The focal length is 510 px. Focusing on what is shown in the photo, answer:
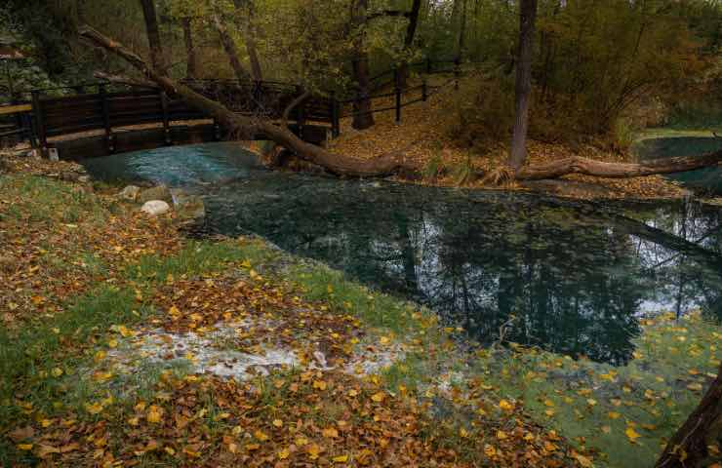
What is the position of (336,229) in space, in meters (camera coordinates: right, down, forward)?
(-0.59, -0.10, 11.90)

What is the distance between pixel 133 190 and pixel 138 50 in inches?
593

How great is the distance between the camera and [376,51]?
2258 centimetres

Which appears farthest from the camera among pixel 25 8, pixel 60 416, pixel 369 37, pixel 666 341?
pixel 25 8

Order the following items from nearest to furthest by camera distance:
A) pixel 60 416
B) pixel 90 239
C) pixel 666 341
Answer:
1. pixel 60 416
2. pixel 666 341
3. pixel 90 239

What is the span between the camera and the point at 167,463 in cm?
394

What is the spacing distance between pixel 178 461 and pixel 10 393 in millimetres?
1670

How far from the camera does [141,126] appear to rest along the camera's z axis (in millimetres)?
18547

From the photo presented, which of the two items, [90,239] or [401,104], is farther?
[401,104]

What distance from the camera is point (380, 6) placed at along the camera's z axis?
18.7 meters

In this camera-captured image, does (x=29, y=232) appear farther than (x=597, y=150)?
No

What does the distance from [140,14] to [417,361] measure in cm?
2935

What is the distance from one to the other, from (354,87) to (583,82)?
9.55 metres

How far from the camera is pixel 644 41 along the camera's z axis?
1617 cm

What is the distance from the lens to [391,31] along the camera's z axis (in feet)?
61.3

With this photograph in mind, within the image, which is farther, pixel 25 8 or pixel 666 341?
pixel 25 8

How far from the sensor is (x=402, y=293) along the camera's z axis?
339 inches

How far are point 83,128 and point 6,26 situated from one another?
31.3ft

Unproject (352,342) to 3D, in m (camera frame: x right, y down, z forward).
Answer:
(-0.11, 1.39, 6.48)

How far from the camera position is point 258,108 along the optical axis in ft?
59.4

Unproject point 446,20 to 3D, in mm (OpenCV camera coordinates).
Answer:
(4374, -10923, 25906)

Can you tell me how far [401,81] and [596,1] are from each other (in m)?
9.23

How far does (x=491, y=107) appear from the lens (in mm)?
16938
